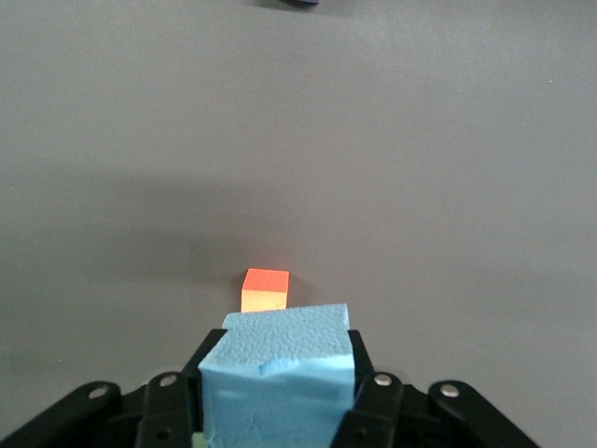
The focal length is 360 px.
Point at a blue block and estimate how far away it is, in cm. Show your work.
Pixel: (280, 373)
Edge pixels: (203, 385), (354, 374)
Size in the image = √((354 - 203)² + (385 - 374)²) = 151 px
Real size ≈ 5.0 cm
Distance = focal length × real size / size in the image = 360 × 5.0 / 151 = 11.9 cm
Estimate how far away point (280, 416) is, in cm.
11.7
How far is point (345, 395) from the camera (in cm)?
11.8
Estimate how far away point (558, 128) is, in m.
0.46
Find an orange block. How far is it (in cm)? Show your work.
Pixel: (266, 289)
Edge pixels: (242, 289), (287, 292)
Size in the image = √((287 - 242)² + (292 - 289)²) = 45 px
Real size ≈ 6.1 cm
Distance = focal length × real size / size in the image = 360 × 6.1 / 45 = 48.8 cm
